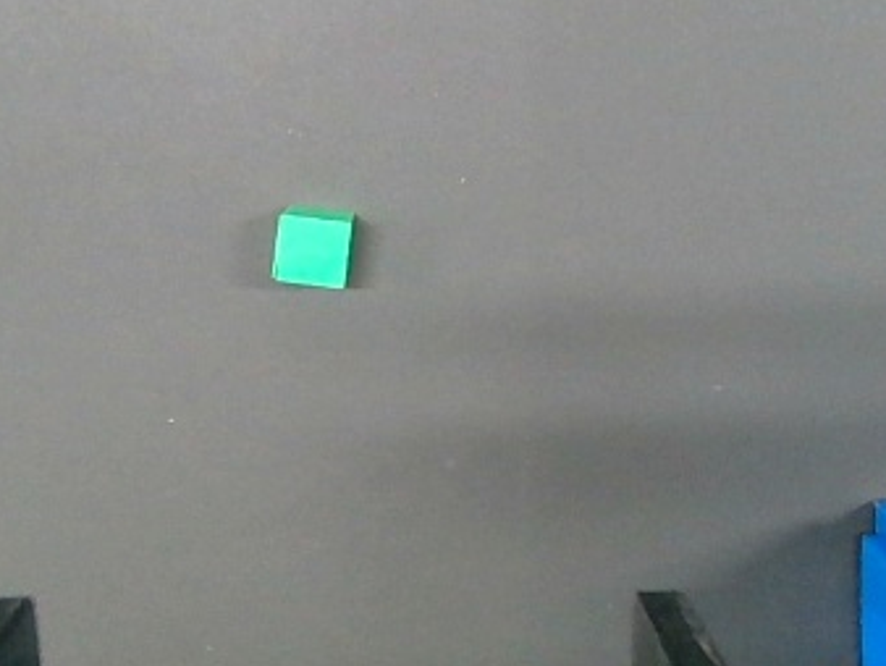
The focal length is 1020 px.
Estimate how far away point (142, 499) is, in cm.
58.5
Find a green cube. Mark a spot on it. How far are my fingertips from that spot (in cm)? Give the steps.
Where the fingertips would meet: pixel (340, 662), depth ≈ 16.4 cm
Green cube: pixel (310, 247), depth ≈ 52.3 cm
Forward = object depth - fingertip depth = 52.3 - 16.4 = 35.9 cm
Right of the fingertips ≈ -3.8 cm
Down from the fingertips ≈ -7.8 cm
Total distance = √(forward² + right² + down²) = √(35.9² + (-3.8)² + (-7.8)²) = 36.9 cm
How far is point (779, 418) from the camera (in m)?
0.575
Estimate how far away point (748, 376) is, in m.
0.570
